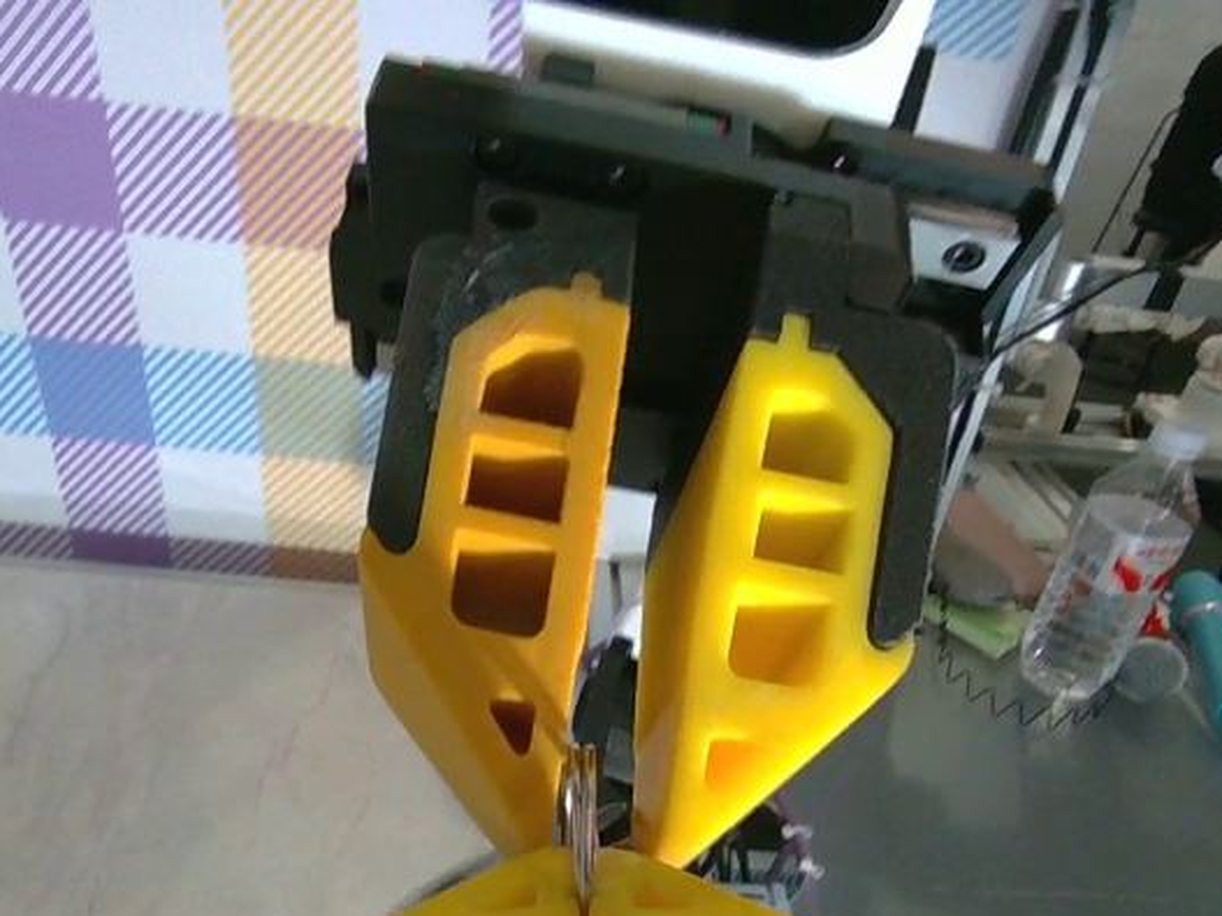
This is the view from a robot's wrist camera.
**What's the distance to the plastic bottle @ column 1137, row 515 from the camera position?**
644 millimetres

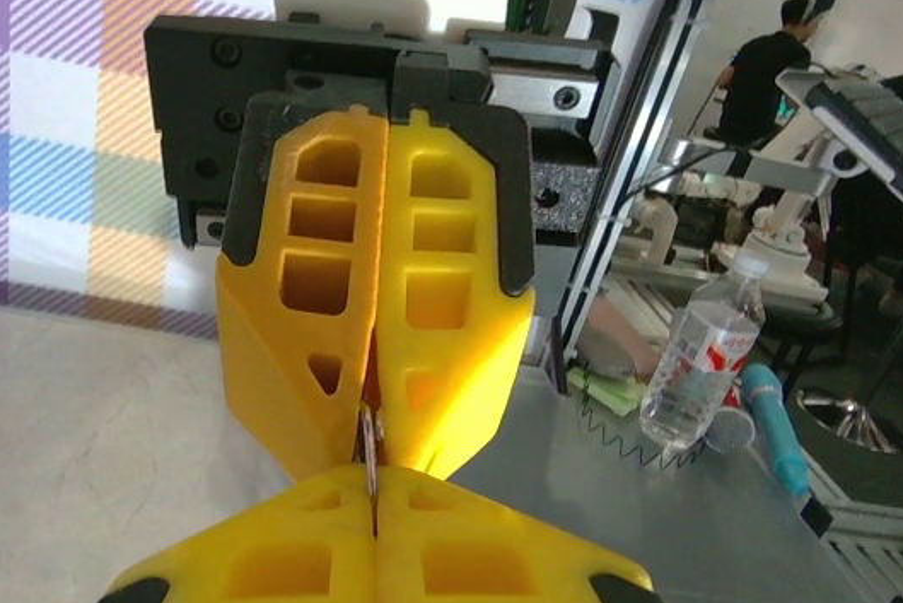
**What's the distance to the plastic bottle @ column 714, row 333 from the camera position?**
666 millimetres

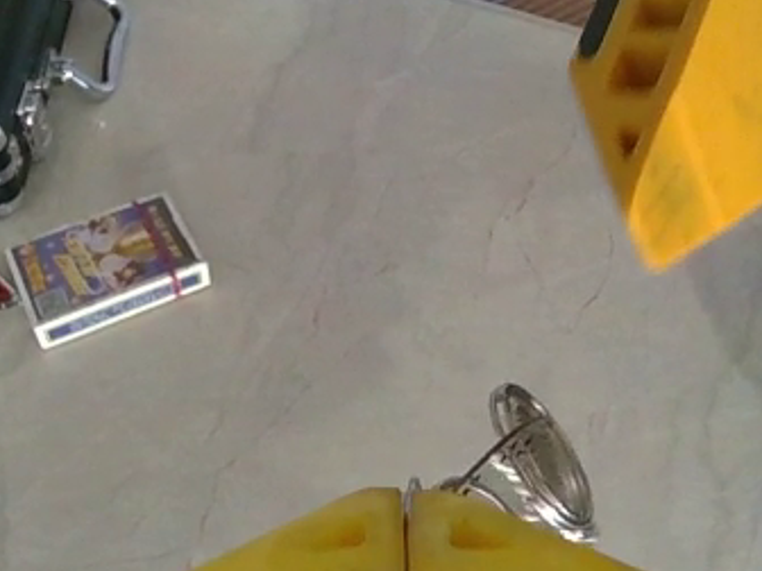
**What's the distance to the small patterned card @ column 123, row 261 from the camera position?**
454 millimetres

